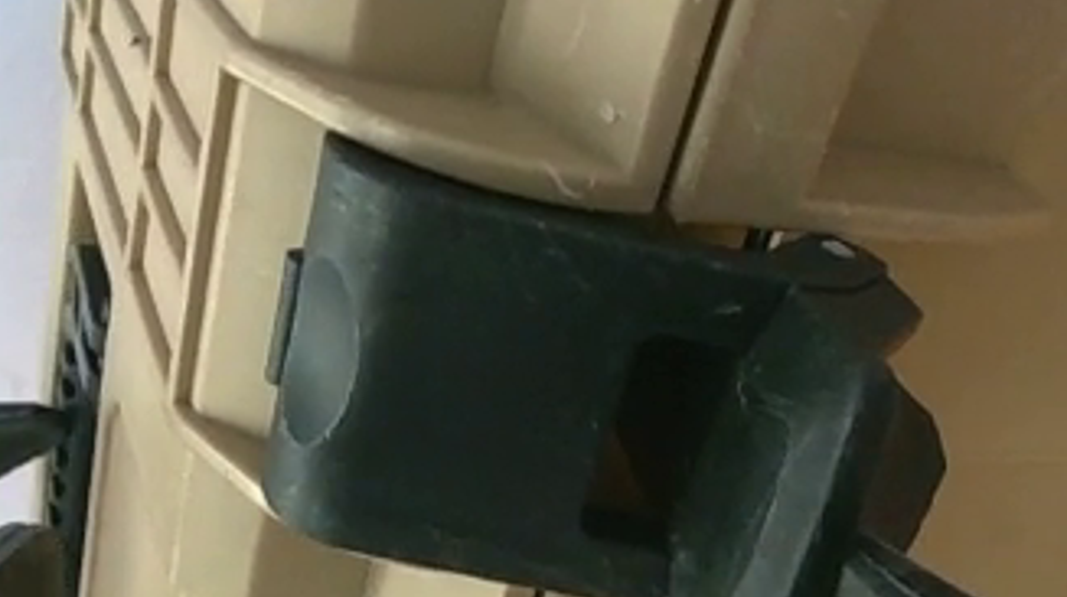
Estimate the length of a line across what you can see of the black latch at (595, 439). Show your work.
Real span ≈ 8.3 cm
Edge pixels: (272, 374), (925, 507)
Apparent span = √((925 - 272)² + (507 - 374)²) = 666 px
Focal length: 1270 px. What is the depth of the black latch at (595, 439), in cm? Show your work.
Distance from the camera = focal length · real span / apparent span = 1270 · 8.3 / 666 = 15.8 cm
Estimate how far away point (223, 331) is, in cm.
17.9
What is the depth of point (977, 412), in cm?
23.1
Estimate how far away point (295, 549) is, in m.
0.20
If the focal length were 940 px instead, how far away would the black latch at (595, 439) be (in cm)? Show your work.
Distance from the camera = focal length · real span / apparent span = 940 · 8.3 / 666 = 11.7 cm
